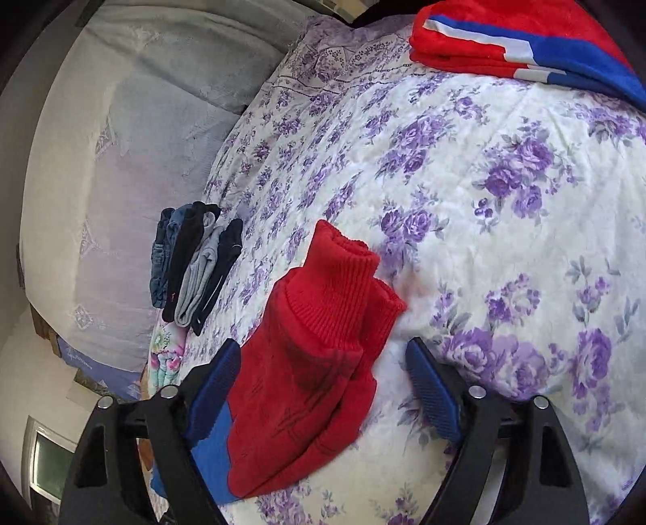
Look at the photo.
1. How far is the bare bedspread at pixel (504, 210) to the point at (353, 260), in inches? A rough figure will do.
3
2. At what distance from the camera does the bare bedspread at pixel (504, 210) appear, in inches? A rough figure will do.
3
3. whether the point at (353, 260) is farther from the viewer than the point at (435, 395)
(Y/N)
Y.
4. At what distance from the camera does the point at (408, 396) appear, in inches? A rough figure will do.
4
5. What distance is the point at (214, 201) from the camera at, in inches? A rough figure will do.
28
6. Under 1.5 inches from the camera, the point at (508, 171)? (Y/N)
N.
7. From the camera's viewpoint, is the point at (424, 426) closer in than the point at (370, 196)? (Y/N)
Y.
8. How far off is the point at (508, 171) from the point at (214, 201), in inches? A rough figure will do.
31
